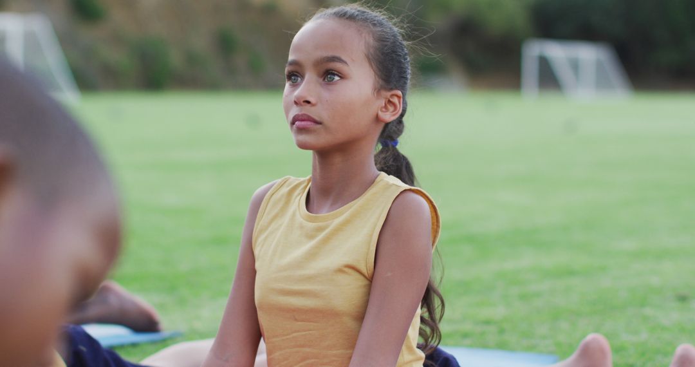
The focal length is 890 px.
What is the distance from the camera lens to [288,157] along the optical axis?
34.8 ft

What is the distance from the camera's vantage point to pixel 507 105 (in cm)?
2564

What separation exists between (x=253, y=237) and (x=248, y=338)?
0.83ft

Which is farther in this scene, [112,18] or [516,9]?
[516,9]

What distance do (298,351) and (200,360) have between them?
89 cm

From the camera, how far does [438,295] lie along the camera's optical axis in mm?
2199

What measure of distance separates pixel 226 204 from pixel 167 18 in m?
32.4

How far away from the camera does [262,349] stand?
9.57 ft

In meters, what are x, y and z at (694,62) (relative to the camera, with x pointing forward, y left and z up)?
(45.16, -17.58, 6.12)

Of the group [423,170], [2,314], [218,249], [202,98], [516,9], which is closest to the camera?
[2,314]

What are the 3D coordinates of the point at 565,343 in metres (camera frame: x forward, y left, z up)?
(3.46, -0.85, -0.62)

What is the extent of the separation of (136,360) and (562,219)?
390 centimetres

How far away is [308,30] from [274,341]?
28.9 inches

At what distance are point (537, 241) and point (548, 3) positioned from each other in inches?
1754

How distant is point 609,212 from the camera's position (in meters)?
6.65

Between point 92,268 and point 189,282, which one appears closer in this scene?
point 92,268

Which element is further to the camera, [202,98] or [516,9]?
[516,9]

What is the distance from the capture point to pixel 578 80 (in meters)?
33.8

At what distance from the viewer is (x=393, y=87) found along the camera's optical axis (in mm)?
2133

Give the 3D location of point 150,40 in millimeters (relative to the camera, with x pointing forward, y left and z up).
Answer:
(34844, 7721, 5605)

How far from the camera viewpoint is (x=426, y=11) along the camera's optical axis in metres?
46.8

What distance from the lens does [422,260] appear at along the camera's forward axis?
6.35ft

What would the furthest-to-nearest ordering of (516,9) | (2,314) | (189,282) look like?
(516,9), (189,282), (2,314)
